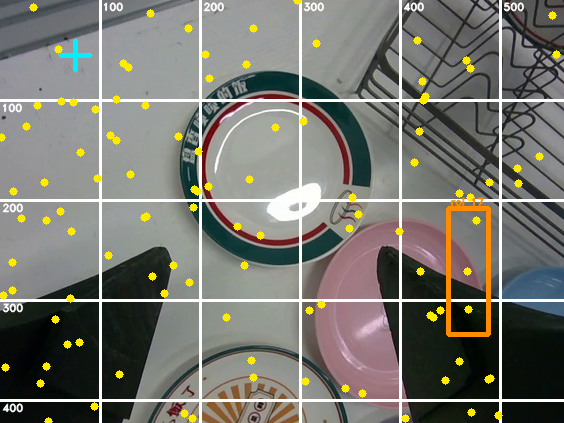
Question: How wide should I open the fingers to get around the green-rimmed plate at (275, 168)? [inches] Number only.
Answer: 7.7

